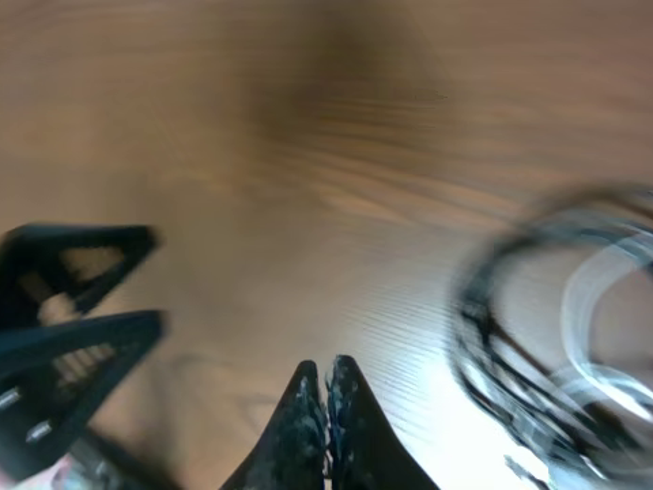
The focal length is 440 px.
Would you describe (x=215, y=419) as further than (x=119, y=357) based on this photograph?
Yes

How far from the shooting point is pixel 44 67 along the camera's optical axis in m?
0.614

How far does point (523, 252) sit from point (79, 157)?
0.561 m

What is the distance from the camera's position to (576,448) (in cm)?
28.9

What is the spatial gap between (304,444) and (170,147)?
46.8cm

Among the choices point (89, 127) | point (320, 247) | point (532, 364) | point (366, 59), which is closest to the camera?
point (532, 364)

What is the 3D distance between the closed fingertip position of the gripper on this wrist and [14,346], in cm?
13.7

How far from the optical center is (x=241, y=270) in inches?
17.24

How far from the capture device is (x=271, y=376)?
16.94 inches

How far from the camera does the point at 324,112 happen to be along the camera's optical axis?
0.367 m

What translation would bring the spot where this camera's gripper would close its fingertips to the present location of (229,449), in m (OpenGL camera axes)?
(-0.103, -0.188, -0.381)

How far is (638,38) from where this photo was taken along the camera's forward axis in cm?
24.9

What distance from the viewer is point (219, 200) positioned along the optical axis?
1.460ft

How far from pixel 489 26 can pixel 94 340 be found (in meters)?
0.295

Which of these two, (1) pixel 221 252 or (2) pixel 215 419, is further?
(2) pixel 215 419

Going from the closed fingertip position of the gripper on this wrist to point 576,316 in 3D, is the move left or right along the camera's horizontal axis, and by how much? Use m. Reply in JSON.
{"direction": "right", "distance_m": 0.160}

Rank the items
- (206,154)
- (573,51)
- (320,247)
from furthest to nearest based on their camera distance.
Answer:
(206,154) > (320,247) > (573,51)

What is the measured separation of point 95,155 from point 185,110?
184 millimetres

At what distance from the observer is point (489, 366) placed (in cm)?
31.4

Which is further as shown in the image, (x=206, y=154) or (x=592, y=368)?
(x=206, y=154)

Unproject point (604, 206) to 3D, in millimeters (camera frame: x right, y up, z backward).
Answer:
(166, 23, -266)

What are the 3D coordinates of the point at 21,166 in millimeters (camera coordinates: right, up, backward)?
(-485, 124, -683)

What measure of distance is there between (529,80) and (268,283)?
270 millimetres

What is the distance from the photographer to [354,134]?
0.353m

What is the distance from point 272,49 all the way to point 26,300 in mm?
280

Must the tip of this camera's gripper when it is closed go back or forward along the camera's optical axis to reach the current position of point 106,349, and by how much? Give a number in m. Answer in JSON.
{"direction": "forward", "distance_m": 0.090}

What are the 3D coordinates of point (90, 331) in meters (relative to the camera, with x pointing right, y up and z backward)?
(-0.098, -0.036, -0.180)
